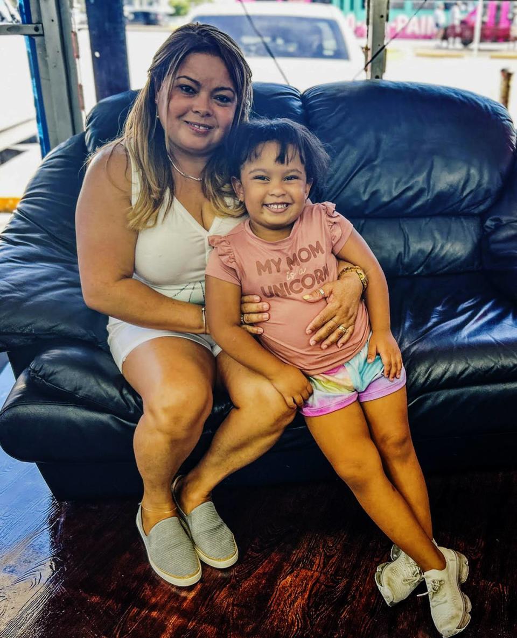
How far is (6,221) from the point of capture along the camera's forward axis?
4.40m

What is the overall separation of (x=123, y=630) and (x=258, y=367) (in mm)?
652

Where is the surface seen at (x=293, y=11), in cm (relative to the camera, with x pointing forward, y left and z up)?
(482, -27, 239)

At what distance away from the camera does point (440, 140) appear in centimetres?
221

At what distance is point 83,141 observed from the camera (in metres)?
2.14

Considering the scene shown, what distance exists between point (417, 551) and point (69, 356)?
972 mm

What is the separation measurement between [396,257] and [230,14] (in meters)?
3.57

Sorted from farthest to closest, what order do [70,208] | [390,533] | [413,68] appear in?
[413,68], [70,208], [390,533]

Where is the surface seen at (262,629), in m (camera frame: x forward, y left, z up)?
(1.37, -0.01, -0.69)

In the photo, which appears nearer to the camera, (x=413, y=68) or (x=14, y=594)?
(x=14, y=594)

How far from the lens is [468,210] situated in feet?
7.32

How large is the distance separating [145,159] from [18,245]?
645 millimetres

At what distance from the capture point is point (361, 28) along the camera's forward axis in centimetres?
850

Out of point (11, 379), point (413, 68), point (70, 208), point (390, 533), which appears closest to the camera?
point (390, 533)

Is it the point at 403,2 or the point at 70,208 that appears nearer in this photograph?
the point at 70,208

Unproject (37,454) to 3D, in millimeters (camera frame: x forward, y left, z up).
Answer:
(1606, 572, -351)

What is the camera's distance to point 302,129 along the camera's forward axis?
1502 mm

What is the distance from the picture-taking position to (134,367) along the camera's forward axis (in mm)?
1517

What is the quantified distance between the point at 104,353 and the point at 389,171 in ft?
3.91

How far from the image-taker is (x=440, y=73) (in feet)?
29.3

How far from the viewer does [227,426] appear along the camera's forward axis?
1.50m

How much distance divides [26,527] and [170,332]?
0.68 metres

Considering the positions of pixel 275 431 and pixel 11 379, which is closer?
pixel 275 431
